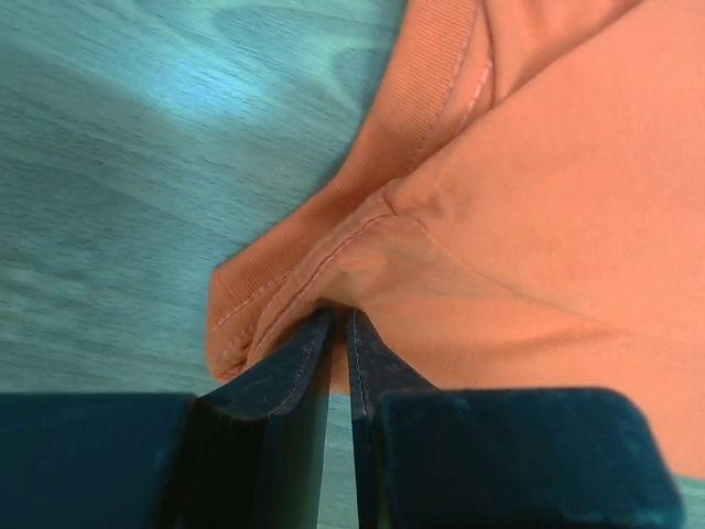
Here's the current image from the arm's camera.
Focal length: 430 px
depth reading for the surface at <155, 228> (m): 0.136
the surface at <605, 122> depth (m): 0.139
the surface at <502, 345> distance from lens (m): 0.155
